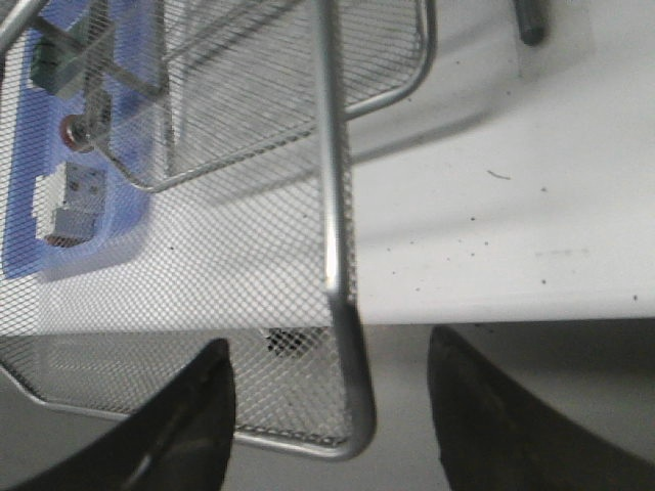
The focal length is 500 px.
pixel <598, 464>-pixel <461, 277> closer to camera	pixel <598, 464>
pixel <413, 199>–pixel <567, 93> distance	8.0 centimetres
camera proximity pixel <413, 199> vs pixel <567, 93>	pixel <567, 93>
